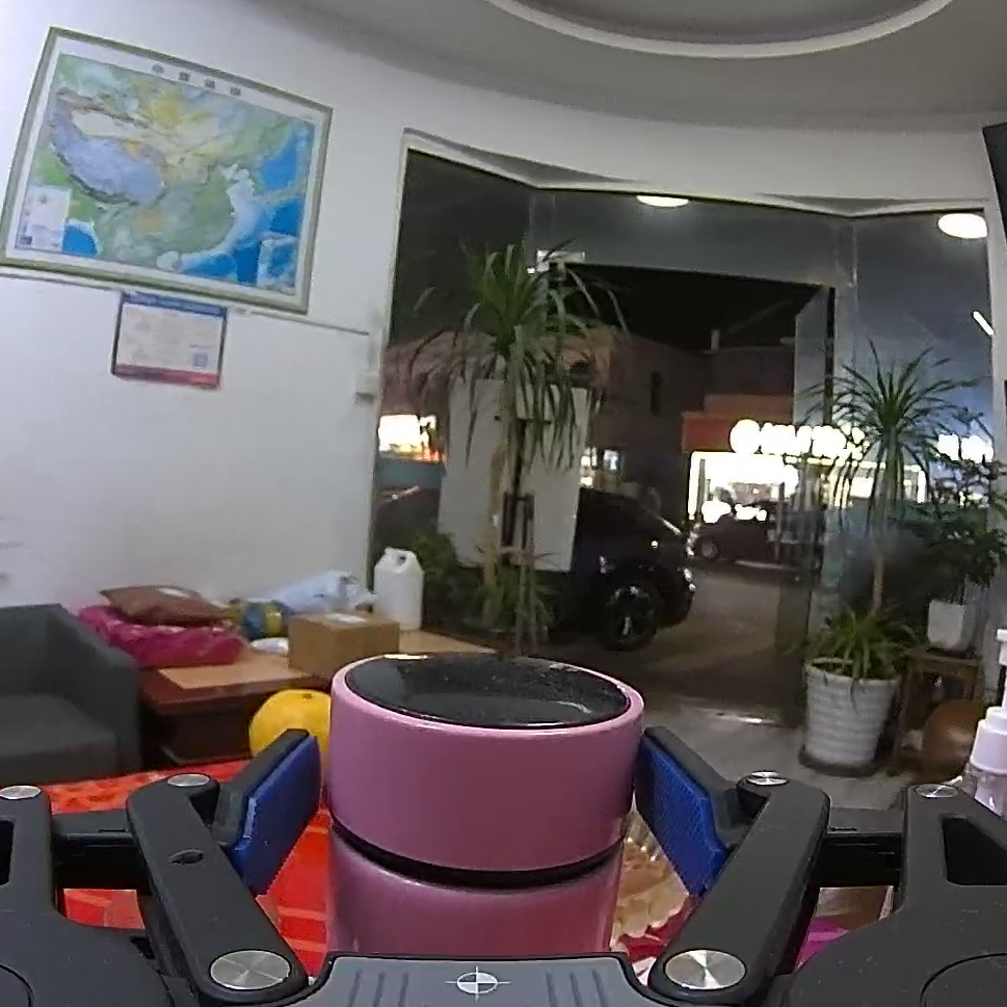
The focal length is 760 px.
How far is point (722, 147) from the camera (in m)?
3.67
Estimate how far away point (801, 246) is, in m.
3.58
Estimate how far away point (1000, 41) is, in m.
2.24
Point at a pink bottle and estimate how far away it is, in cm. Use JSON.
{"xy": [480, 778], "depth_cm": 9.8}
